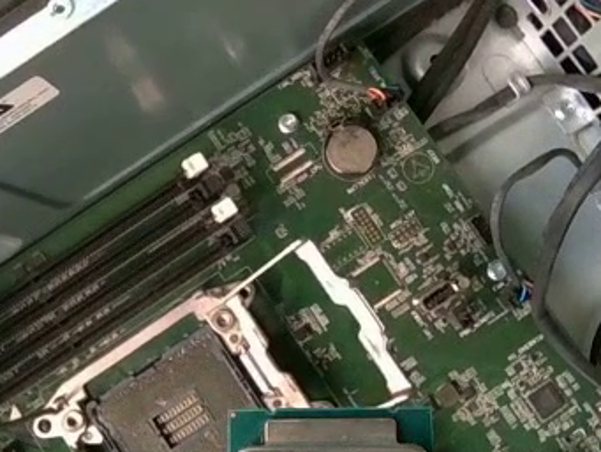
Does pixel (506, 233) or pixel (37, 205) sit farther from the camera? Pixel (506, 233).
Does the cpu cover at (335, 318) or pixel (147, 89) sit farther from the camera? The cpu cover at (335, 318).
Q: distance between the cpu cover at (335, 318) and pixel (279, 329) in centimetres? 2.2 centimetres.
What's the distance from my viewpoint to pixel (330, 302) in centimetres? 27.5 centimetres.
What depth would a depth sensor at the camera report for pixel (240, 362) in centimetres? 26.9 centimetres.
